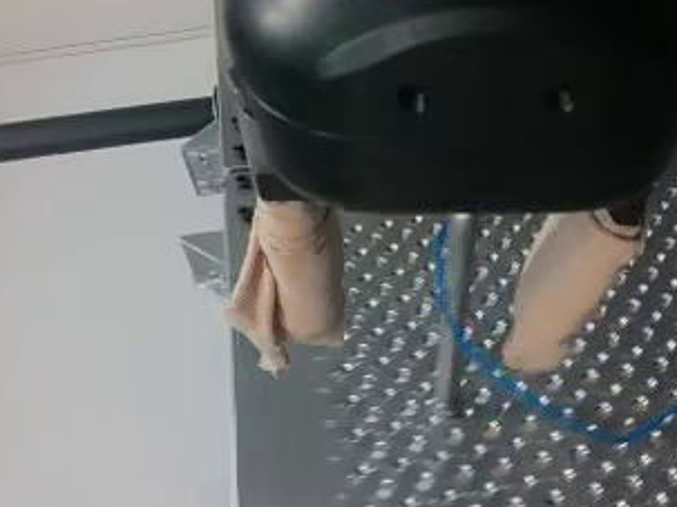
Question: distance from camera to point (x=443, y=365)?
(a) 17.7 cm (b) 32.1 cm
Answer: b

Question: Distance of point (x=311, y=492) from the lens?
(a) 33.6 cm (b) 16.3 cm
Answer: a

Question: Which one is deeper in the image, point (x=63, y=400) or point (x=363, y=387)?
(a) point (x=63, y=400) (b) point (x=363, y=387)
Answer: a

